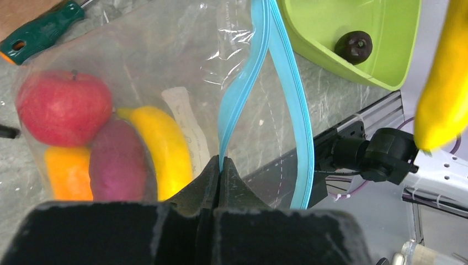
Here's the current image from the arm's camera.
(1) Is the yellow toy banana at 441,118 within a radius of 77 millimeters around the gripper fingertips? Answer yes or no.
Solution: no
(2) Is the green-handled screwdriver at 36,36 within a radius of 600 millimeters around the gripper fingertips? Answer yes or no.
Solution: yes
